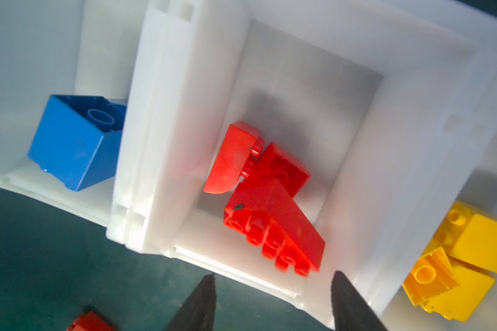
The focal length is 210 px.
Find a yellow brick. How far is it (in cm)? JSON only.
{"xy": [476, 239], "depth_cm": 14.1}
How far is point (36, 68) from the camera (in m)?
0.14
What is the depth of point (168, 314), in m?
0.22
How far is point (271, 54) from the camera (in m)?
0.15
